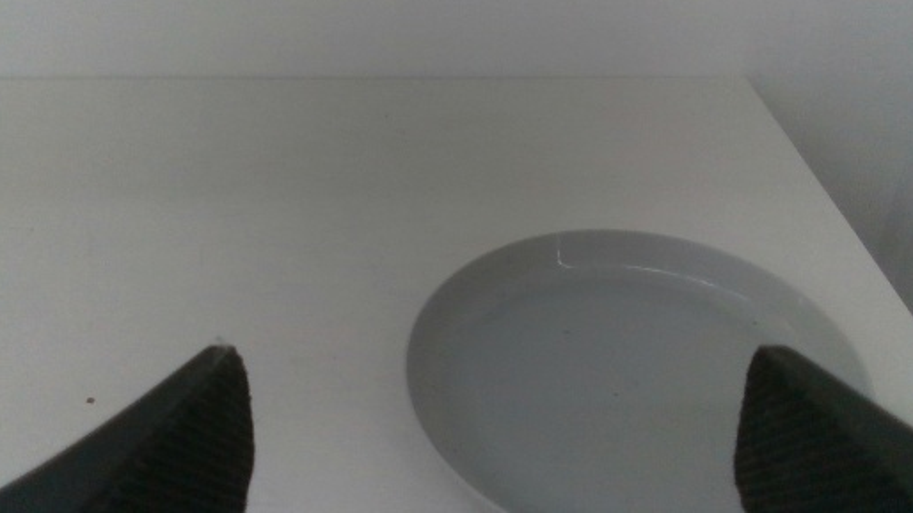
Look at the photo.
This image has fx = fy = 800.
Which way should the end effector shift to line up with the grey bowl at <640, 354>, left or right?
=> right
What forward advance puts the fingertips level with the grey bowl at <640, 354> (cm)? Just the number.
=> 21.2
